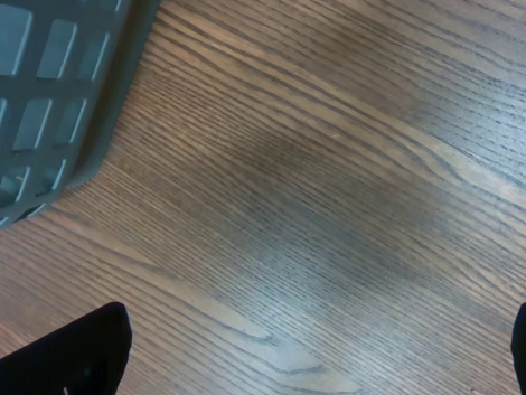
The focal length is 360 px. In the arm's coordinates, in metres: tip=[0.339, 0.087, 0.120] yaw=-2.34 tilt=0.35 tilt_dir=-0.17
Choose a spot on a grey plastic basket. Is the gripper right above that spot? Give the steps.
Grey plastic basket: at (39, 143)
Going straight down, the gripper lands at: (357, 216)
Offset right in the picture: about -0.149 m
Offset up in the picture: about 0.042 m
Picture right, in the arm's axes = (cos(yaw), sin(yaw)) = (cos(-2.34), sin(-2.34)) = (-0.696, -0.718)
Picture up, in the arm's axes = (-sin(yaw), cos(yaw)) = (0.718, -0.696)
Move = offset right * picture right + offset up * picture up = -0.149 * (-0.696, -0.718) + 0.042 * (0.718, -0.696) = (0.134, 0.078) m
Target = tip + move = (0.339, 0.087) + (0.134, 0.078) = (0.473, 0.165) m
Distance to move = sqrt(0.134^2 + 0.078^2) = 0.155 m
Lined up (within 0.02 m)? 0.155 >= 0.02, so no
